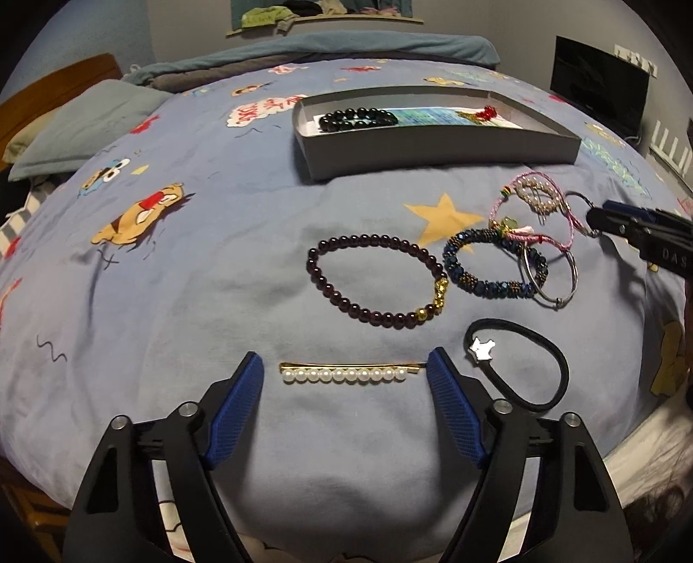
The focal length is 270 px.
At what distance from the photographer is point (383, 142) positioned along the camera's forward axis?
0.169 meters

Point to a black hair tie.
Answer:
(519, 368)

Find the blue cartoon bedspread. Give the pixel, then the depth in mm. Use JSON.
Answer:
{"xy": [173, 281], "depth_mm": 128}

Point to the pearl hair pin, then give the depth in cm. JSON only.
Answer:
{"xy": [346, 372], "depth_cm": 11.3}

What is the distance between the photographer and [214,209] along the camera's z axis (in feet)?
0.553

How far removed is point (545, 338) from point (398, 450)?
0.305ft

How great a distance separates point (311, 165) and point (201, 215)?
0.087m

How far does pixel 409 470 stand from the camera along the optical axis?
87 mm

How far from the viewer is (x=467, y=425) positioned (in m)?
0.068

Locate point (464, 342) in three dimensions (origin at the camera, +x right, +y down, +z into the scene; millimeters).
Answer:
(56, 27, 117)

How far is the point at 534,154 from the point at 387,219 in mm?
177

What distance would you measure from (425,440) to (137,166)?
1.513ft

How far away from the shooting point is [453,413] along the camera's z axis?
0.081m

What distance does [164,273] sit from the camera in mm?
133

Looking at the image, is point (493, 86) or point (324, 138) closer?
point (324, 138)

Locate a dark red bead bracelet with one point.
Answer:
[377,279]

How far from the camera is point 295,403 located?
0.345 ft

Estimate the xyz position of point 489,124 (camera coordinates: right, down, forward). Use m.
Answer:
(0.188, -0.214, 0.266)

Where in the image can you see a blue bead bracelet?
(491, 264)

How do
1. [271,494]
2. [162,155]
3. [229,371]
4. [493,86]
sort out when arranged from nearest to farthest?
[271,494], [229,371], [162,155], [493,86]

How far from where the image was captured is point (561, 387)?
92mm

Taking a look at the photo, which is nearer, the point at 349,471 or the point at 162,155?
the point at 349,471
